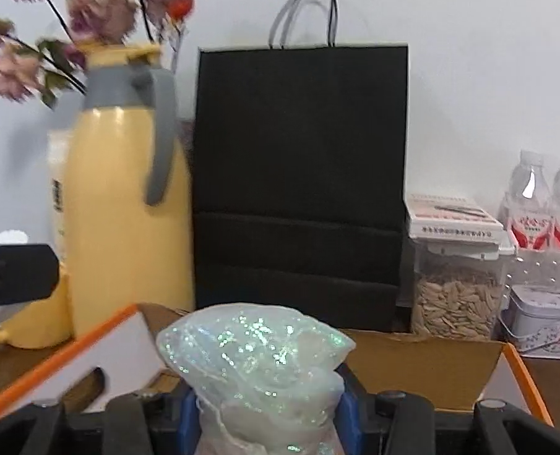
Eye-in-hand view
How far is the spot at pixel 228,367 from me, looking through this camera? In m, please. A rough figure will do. Approx. 0.12 m
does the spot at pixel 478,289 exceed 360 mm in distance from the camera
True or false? True
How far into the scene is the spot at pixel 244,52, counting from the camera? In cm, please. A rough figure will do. Approx. 51 cm
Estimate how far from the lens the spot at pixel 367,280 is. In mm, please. Approx. 504 mm
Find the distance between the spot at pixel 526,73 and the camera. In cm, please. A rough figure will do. Approx. 52 cm
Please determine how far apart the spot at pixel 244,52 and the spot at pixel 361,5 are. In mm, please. Approx. 181 mm
